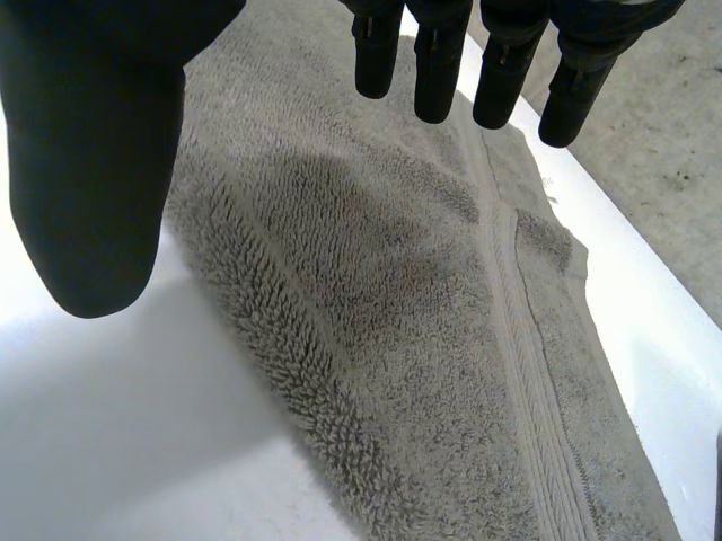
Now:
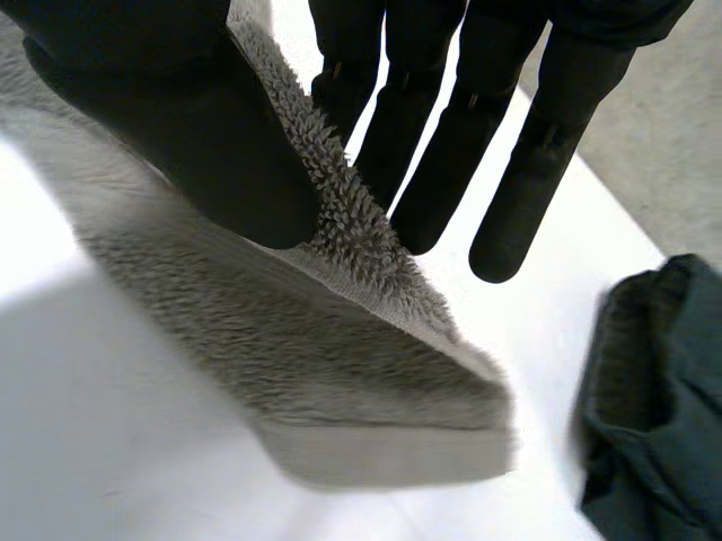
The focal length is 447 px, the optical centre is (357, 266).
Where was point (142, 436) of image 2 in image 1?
out of view
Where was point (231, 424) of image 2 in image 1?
out of view
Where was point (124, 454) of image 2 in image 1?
out of view
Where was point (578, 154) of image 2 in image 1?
[670, 271]
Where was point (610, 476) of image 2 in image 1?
out of view
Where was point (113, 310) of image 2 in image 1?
[265, 428]
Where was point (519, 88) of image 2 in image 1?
[608, 199]
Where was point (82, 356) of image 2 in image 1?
[236, 481]
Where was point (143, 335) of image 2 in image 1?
[291, 459]
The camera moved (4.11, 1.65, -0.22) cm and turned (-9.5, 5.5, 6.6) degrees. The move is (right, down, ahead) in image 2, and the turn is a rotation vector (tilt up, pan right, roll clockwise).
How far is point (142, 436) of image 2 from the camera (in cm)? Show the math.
Match in image 1: out of view, so can't triangulate
Depth by eye ≈ 12.8 cm
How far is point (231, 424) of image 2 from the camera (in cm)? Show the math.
Match in image 1: out of view, so can't triangulate
Depth by eye ≈ 14.4 cm
